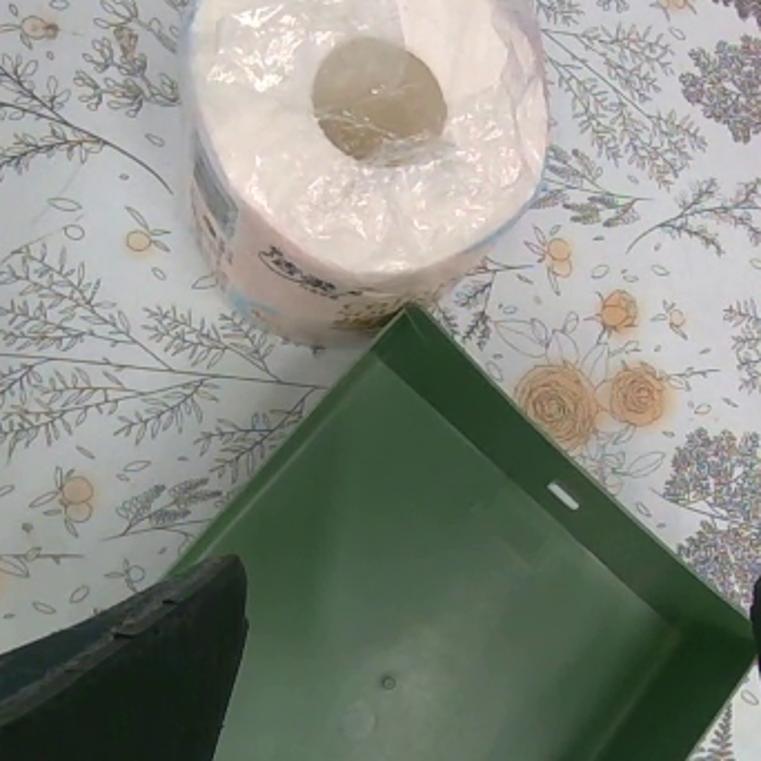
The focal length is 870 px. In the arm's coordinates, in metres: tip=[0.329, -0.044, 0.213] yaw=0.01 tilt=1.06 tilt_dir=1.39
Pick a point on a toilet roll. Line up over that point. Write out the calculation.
Toilet roll: at (370, 107)
Going straight down, the gripper lands at: (330, 595)
Gap right in the image ≈ -0.010 m (measured parallel to the ground, though from here the point appears right of the landing spot)
Gap up in the image ≈ 0.141 m
Image right, in the arm's axes = (cos(yaw), sin(yaw)) = (cos(0.01), sin(0.01)) = (1.000, 0.010)
Image up, in the arm's axes = (-sin(yaw), cos(yaw)) = (-0.010, 1.000)
Move = gap right × image right + gap up × image up = -0.010 × (1.000, 0.010) + 0.141 × (-0.010, 1.000) = (-0.011, 0.141) m
Goal = tip + move = (0.329, -0.044) + (-0.011, 0.141) = (0.318, 0.097) m
Length of the move = √((-0.011)² + 0.141²) = 0.141 m
Lined up already (within 0.02 m)? 0.141 ≥ 0.02, so no
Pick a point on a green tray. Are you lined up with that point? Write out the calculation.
Green tray: at (483, 670)
Going straight down, the gripper lands at: (330, 595)
Gap right in the image ≈ 0.063 m
Gap up in the image ≈ -0.029 m
Image right, in the arm's axes = (cos(yaw), sin(yaw)) = (cos(0.01), sin(0.01)) = (1.000, 0.010)
Image up, in the arm's axes = (-sin(yaw), cos(yaw)) = (-0.010, 1.000)
Move = gap right × image right + gap up × image up = 0.063 × (1.000, 0.010) + (-0.029) × (-0.010, 1.000) = (0.063, -0.028) m
Goal = tip + move = (0.329, -0.044) + (0.063, -0.028) = (0.392, -0.072) m
Length of the move = √(0.063² + (-0.028)²) = 0.069 m
Lined up (within 0.02 m)? 0.069 ≥ 0.02, so no
